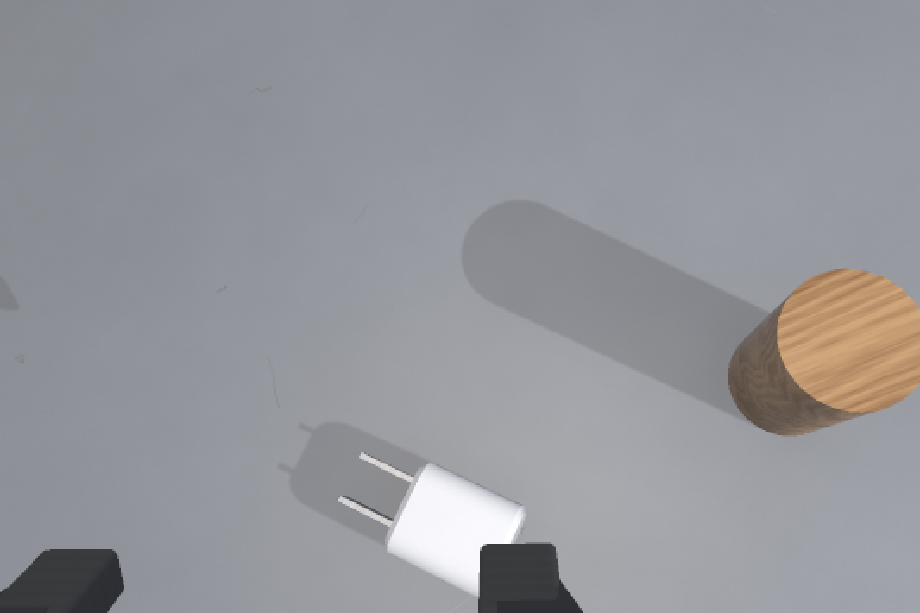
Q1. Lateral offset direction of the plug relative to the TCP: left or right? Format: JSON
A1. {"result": "right"}

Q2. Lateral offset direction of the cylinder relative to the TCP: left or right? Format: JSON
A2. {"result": "right"}

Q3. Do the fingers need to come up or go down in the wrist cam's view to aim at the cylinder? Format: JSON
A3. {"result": "up"}

